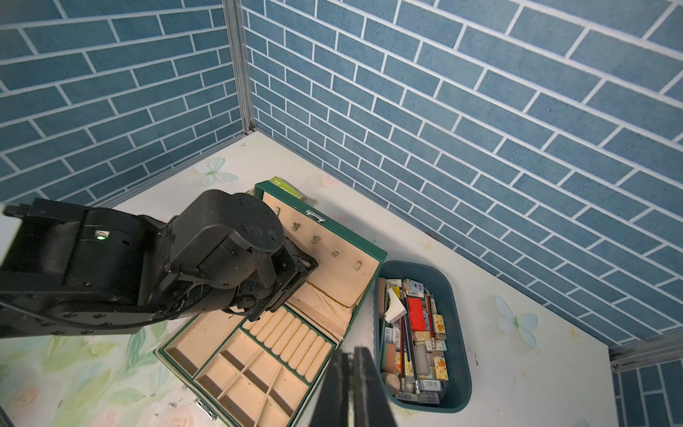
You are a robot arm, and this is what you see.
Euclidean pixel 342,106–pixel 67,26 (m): 0.520
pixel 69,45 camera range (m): 0.427
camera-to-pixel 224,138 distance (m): 0.812
